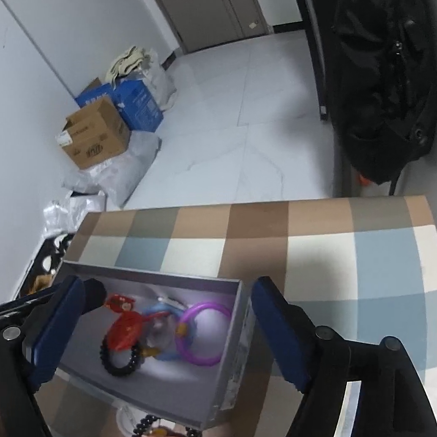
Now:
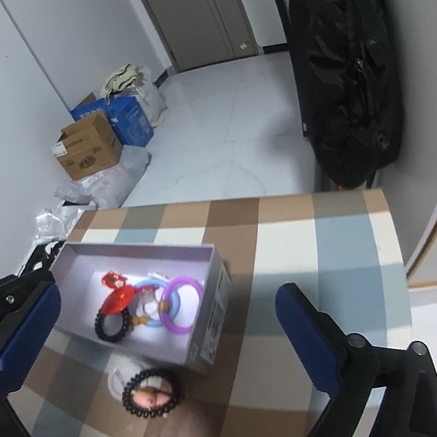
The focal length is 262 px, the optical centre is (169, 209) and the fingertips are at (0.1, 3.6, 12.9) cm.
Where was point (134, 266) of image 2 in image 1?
[143, 288]
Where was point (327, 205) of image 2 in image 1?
[368, 215]
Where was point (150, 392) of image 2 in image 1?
[163, 436]
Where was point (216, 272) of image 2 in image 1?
[242, 308]
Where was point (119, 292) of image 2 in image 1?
[126, 321]
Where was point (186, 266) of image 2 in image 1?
[204, 293]
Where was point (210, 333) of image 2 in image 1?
[233, 379]
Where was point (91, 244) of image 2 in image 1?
[91, 266]
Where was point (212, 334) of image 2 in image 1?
[235, 379]
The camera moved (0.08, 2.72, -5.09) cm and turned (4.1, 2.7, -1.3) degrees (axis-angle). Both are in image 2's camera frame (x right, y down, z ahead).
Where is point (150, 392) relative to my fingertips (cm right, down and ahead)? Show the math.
Match in image 1: (163, 436)
Lens distortion: too large to triangulate
Estimated depth ≈ 18.0 cm
Right of the camera ≈ -1.6 cm
Down from the camera ≈ 15.4 cm
Offset = (right, down, depth) - fingertips = (-1.6, 15.4, 18.0) - (0.1, 3.6, 12.9) = (-1.7, 11.8, 5.1) cm
Is that point where the fingertips would close? no
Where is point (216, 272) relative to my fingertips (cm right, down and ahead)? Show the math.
Match in image 1: (242, 308)
Lens distortion: too large to triangulate
Estimated depth ≈ 20.1 cm
Right of the camera ≈ 3.7 cm
Down from the camera ≈ 5.0 cm
Offset = (right, down, depth) - fingertips = (3.7, 5.0, 20.1) - (0.1, 3.6, 12.9) = (3.6, 1.4, 7.2) cm
Is that point where the fingertips would close? no
